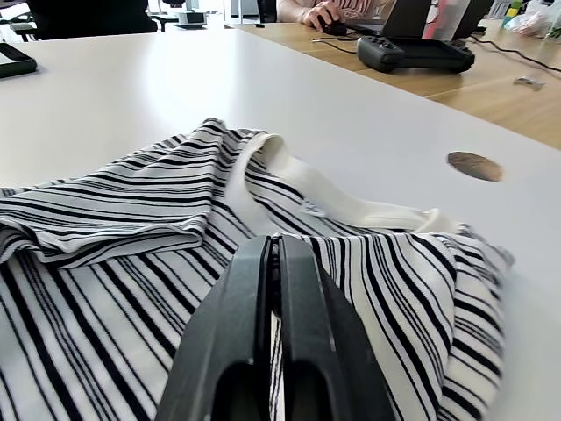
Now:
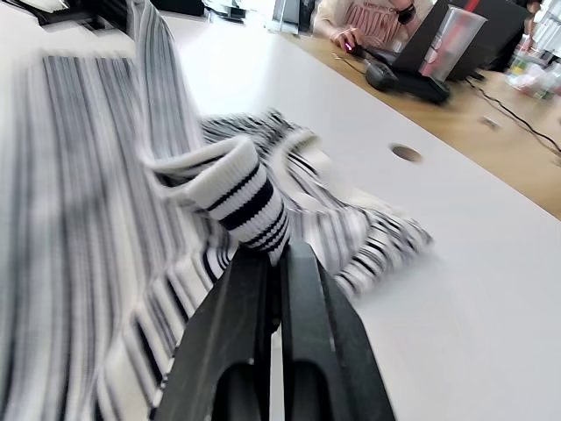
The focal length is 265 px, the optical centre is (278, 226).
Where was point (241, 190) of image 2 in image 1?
moved
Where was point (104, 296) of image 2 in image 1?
out of view
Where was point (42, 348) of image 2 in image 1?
out of view
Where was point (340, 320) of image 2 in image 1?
on the gripper
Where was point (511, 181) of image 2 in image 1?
out of view
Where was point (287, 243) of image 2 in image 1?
on the gripper
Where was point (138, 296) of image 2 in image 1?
out of view
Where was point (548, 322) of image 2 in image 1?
out of view
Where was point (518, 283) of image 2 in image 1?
out of view
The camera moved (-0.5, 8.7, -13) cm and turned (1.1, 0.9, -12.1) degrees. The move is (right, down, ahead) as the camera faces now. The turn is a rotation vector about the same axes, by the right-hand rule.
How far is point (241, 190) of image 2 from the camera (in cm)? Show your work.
In image 1: it moved, so can't triangulate
Estimated depth ~ 6.8 cm
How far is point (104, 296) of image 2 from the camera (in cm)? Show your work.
In image 1: out of view, so can't triangulate
Estimated depth ~ 14.2 cm
